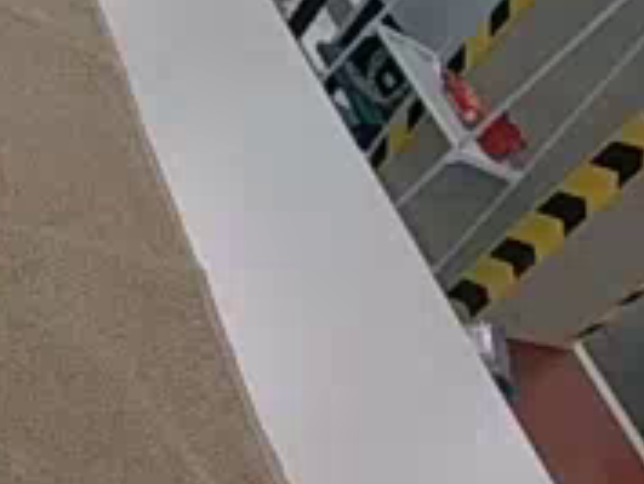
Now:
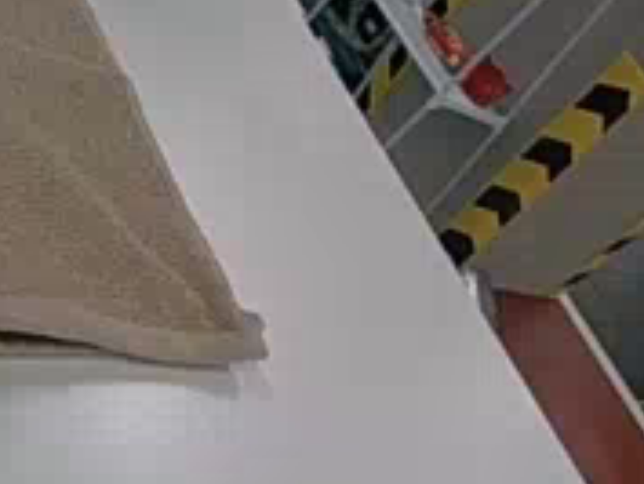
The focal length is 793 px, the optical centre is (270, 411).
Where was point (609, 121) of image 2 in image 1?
[624, 178]
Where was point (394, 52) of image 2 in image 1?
[412, 106]
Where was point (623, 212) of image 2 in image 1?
[639, 266]
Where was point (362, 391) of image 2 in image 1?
[376, 472]
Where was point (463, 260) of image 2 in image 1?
[478, 310]
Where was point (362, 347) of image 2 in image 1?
[377, 427]
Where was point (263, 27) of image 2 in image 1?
[285, 102]
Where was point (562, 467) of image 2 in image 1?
out of view
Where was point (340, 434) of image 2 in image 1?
out of view
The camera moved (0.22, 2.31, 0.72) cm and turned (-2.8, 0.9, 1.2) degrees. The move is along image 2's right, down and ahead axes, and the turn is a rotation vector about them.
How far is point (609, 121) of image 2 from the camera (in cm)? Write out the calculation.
In image 1: (624, 178)
Lens distortion: small
With the camera's turn undone = (624, 178) rotated by (2.8, -0.9, -1.2) degrees = (609, 130)
Parallax in y = 130 - 121 = 9 px, too small to triangulate
Depth by eye: about 212.3 cm
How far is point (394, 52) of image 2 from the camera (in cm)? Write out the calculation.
In image 1: (412, 106)
Lens distortion: small
With the camera's turn undone = (412, 106) rotated by (2.8, -0.9, -1.2) degrees = (395, 59)
Parallax in y = 59 - 52 = 7 px, too small to triangulate
Depth by eye: about 262.9 cm
